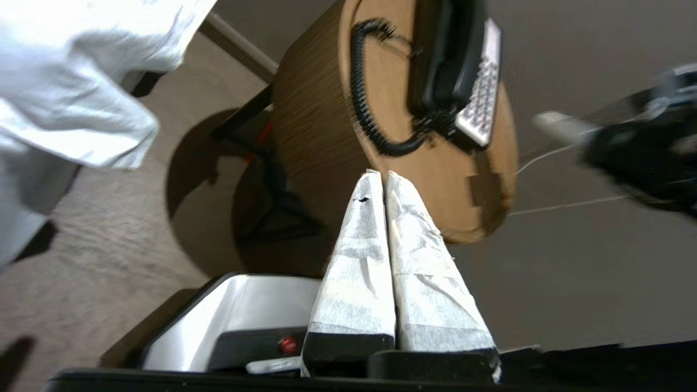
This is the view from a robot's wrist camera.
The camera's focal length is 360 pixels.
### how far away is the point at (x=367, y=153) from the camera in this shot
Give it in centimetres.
The point at (x=367, y=153) sits about 39.1 centimetres away.

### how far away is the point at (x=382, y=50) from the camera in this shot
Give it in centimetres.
The point at (x=382, y=50) sits about 45.0 centimetres away.

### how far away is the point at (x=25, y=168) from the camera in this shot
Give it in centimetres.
The point at (x=25, y=168) sits about 27.8 centimetres away.

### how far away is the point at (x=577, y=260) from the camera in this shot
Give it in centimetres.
The point at (x=577, y=260) sits about 110.1 centimetres away.

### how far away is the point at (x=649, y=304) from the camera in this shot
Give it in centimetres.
The point at (x=649, y=304) sits about 92.1 centimetres away.

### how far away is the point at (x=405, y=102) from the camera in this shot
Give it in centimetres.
The point at (x=405, y=102) sits about 46.2 centimetres away.

